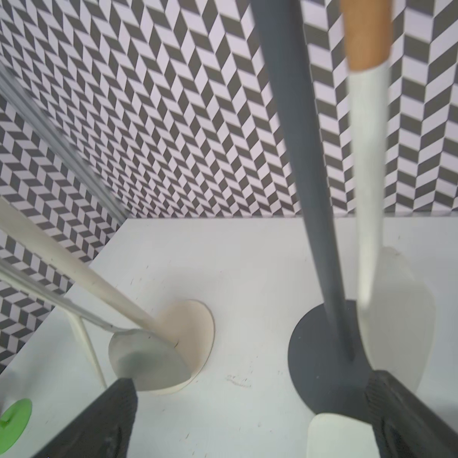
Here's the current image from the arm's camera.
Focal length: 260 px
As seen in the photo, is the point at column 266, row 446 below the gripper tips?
Yes.
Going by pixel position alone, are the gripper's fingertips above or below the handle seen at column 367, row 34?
The gripper's fingertips appear below the handle seen at column 367, row 34 in the image.
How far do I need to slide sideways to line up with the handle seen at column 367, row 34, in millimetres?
It's 38 millimetres to the right.
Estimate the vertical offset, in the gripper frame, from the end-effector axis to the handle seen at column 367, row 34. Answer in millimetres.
It's 105 millimetres up.
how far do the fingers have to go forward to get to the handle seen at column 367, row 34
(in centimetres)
Around 3.7 centimetres forward.
